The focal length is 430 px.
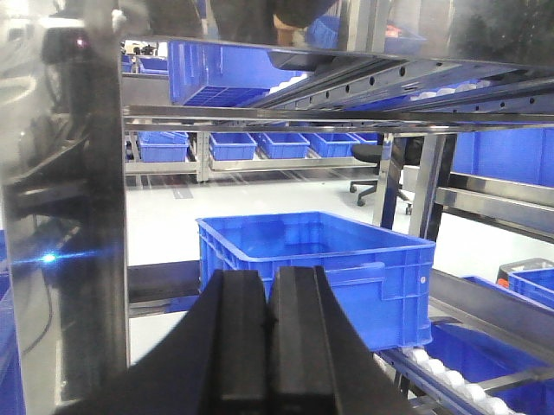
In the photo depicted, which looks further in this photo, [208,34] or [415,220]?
[415,220]

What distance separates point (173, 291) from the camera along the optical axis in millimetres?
1019

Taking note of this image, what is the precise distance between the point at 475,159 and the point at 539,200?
20.0 cm

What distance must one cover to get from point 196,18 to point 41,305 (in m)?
0.114

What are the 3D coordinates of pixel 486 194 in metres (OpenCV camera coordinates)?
(0.480, 0.018, 0.963)

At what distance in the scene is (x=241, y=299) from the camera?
0.104 m

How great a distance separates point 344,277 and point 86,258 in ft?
1.704

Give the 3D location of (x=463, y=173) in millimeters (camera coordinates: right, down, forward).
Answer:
(472, -33, 1063)

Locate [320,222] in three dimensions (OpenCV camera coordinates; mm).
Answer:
(119, 87, 1039)

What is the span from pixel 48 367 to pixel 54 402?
15mm

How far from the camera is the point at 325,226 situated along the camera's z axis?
102.0cm

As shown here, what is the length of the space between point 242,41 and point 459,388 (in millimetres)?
633

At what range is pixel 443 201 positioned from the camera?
1.031 meters

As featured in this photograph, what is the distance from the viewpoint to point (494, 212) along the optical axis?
0.915 m

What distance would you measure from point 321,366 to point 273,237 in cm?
93.2

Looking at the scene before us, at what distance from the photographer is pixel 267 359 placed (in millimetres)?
85

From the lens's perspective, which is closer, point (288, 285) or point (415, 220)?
point (288, 285)

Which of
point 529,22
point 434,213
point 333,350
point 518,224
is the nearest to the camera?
point 333,350

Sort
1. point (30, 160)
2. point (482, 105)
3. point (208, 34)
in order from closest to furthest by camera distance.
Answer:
point (30, 160)
point (208, 34)
point (482, 105)

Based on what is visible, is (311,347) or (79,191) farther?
(79,191)

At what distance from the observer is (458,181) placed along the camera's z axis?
1.037m

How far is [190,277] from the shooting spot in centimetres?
105.8

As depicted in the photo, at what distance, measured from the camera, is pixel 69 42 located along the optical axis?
13.2 centimetres
